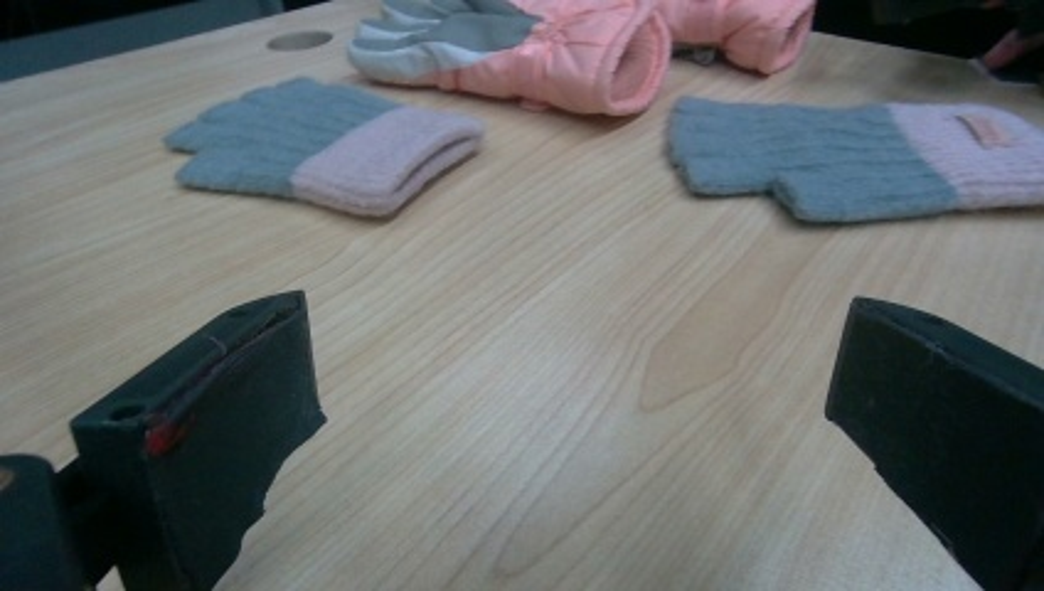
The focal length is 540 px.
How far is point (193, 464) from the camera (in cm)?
6.2
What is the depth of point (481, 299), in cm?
18.7
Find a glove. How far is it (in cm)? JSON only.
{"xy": [574, 55], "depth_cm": 26.4}
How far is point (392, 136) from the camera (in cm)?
24.4
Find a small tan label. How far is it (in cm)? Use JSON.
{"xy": [988, 129], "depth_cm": 23.8}
